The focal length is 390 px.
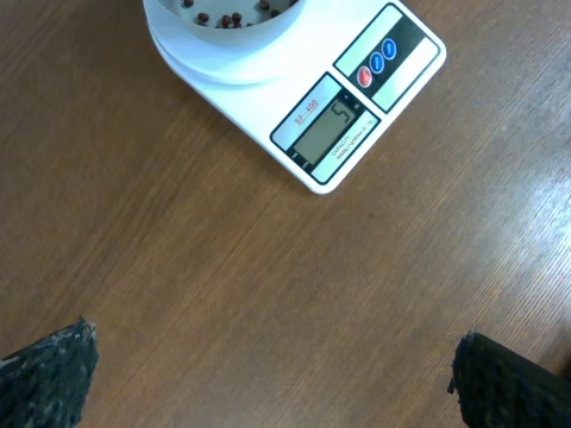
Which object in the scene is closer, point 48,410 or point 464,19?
point 48,410

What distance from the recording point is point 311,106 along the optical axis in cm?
28.8

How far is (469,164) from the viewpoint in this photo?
0.996 ft

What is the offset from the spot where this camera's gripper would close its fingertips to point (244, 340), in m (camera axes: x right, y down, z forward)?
(-0.029, 0.062, 0.198)

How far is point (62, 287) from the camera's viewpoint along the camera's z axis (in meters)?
0.299

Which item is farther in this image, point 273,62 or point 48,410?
point 273,62

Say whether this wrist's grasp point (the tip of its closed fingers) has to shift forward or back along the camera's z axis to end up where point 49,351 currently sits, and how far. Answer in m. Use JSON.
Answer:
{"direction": "back", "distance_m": 0.019}

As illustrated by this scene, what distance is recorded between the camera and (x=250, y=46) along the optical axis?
0.265 metres

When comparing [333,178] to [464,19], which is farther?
[464,19]

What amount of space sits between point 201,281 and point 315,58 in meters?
0.190

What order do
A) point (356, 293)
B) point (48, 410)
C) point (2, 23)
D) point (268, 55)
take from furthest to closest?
point (2, 23) > point (356, 293) > point (268, 55) > point (48, 410)

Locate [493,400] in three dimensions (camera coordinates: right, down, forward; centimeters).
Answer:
(4.5, 4.0, 8.3)

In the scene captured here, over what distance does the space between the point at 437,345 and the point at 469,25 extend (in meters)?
0.257

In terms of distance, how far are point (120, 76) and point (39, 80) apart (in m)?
0.069

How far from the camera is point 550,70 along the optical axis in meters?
0.310

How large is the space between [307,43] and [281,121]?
59 millimetres

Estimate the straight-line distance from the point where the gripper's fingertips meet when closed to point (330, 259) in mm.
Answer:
206

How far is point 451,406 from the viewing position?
287 mm

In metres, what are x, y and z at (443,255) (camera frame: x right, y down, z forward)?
(0.121, 0.032, 0.297)

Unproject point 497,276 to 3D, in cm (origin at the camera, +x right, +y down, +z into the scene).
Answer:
(16.3, 4.8, 29.5)

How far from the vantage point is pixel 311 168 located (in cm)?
28.7

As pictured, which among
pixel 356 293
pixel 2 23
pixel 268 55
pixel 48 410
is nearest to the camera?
pixel 48 410

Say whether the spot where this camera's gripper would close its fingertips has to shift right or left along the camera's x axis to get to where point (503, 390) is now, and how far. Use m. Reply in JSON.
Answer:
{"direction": "right", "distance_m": 0.047}

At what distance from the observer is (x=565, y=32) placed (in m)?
0.313

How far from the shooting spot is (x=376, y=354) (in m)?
0.291

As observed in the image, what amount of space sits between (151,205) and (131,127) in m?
0.066

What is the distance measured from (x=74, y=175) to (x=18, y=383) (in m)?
0.277
